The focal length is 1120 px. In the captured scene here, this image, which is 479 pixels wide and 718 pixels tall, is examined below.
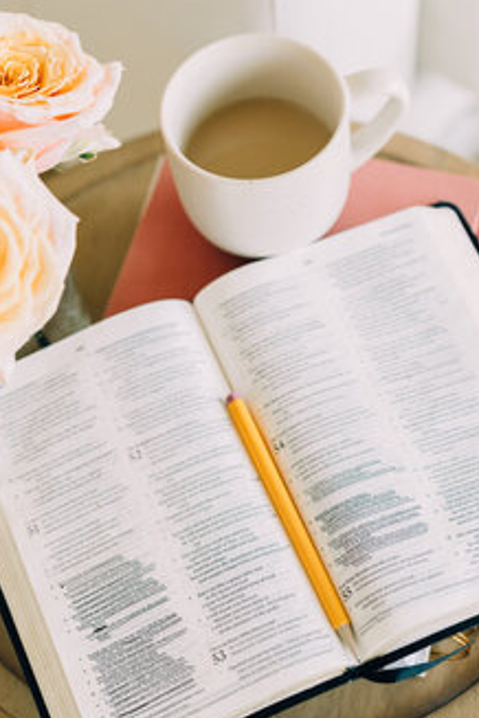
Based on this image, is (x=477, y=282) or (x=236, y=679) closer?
(x=236, y=679)

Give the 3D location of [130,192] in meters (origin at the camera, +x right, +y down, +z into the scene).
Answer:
(-0.07, -0.11, 0.75)

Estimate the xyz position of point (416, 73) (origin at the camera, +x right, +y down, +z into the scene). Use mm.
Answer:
(163, -263, 1014)

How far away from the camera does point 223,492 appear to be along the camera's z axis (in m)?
0.55

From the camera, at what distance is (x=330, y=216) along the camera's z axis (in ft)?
2.04

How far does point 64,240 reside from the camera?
0.44 m

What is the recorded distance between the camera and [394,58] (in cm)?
92

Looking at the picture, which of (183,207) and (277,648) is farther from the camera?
(183,207)

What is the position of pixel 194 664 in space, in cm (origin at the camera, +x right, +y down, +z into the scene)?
(-2, 14, 52)

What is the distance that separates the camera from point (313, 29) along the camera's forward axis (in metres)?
0.80

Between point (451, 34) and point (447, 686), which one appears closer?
point (447, 686)

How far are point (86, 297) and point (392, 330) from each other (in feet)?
0.72

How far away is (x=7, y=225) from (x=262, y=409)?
0.65 ft

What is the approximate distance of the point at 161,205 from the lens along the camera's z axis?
697mm

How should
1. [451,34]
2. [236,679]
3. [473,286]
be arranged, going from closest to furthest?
[236,679]
[473,286]
[451,34]

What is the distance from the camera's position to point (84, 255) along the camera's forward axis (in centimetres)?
73

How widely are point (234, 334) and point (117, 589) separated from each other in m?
0.15

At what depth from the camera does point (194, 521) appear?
1.79ft

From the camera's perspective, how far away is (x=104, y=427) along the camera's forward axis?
0.57 m

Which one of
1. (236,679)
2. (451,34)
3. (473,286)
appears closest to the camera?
(236,679)

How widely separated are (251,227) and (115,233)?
16cm

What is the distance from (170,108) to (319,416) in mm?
186

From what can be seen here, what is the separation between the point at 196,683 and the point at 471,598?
0.42 ft
